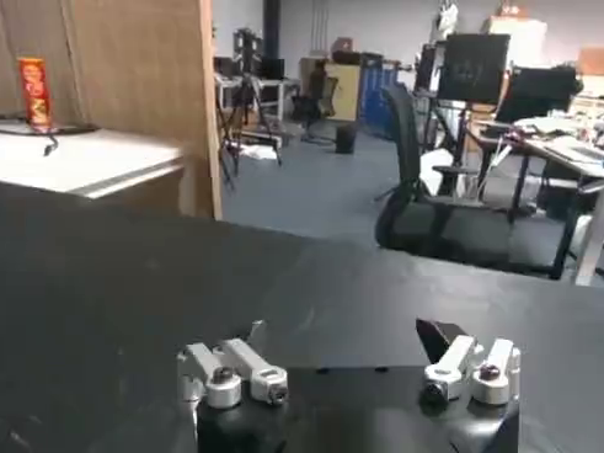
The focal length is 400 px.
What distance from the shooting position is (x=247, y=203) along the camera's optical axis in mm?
3362

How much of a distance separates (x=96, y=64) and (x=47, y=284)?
1303mm

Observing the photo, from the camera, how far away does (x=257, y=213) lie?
315.1 centimetres

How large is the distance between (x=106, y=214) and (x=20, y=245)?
0.144 metres

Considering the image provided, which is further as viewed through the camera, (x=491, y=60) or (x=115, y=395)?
(x=491, y=60)

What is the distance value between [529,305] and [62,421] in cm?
48.9

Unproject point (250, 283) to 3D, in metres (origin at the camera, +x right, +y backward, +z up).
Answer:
(-0.062, -0.495, -0.070)

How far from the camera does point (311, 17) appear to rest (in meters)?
6.535

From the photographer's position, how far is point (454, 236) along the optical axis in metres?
1.545

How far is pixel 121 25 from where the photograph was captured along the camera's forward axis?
142.9 centimetres

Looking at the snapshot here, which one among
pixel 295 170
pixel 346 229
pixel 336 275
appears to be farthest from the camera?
pixel 295 170

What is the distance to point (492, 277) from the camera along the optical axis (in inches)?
21.21

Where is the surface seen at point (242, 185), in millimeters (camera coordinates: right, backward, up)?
(-554, -3852, 388)

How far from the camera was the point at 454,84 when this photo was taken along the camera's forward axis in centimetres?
217.2

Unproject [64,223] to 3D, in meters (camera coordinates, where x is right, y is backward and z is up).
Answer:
(-0.368, -0.639, 0.004)

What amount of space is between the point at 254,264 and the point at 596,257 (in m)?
1.531

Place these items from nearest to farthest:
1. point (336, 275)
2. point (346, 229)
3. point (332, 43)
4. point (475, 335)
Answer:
point (475, 335) → point (336, 275) → point (346, 229) → point (332, 43)

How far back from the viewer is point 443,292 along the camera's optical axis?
0.496 m

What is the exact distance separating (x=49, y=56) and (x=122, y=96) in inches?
12.78

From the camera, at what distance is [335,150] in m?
5.490

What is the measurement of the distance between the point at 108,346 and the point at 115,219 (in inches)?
13.48

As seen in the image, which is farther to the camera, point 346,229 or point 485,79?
point 346,229

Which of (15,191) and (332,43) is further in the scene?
(332,43)
